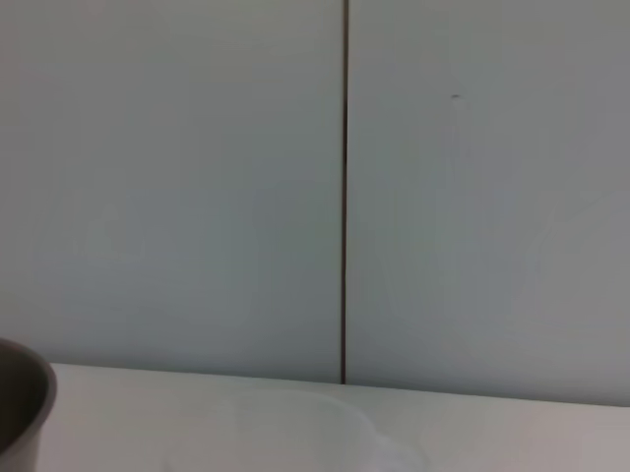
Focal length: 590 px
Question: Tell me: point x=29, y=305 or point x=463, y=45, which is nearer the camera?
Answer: Point x=463, y=45

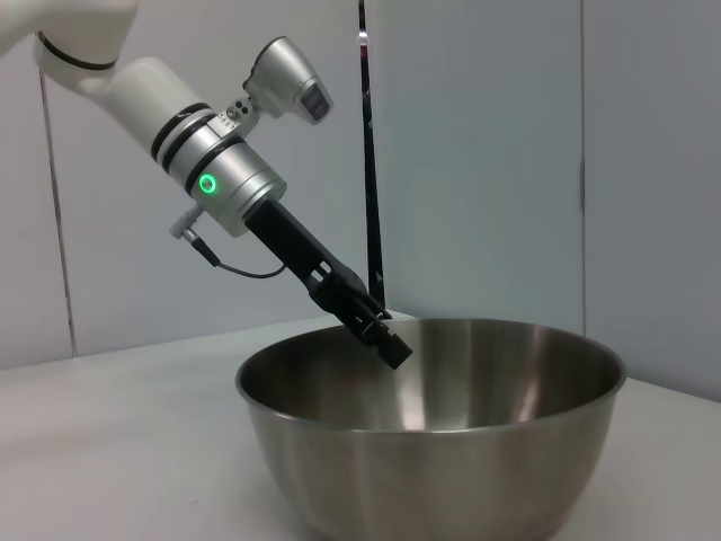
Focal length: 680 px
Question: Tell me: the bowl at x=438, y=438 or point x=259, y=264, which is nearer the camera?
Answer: The bowl at x=438, y=438

